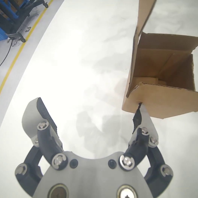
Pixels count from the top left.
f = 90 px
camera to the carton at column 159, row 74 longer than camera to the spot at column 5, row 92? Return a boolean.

false

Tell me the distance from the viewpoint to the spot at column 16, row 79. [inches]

48.2

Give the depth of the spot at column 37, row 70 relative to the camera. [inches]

10.7

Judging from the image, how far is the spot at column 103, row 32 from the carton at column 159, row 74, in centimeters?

21.2

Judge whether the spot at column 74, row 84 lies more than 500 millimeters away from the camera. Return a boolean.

false

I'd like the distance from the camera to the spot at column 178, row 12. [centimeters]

25.1

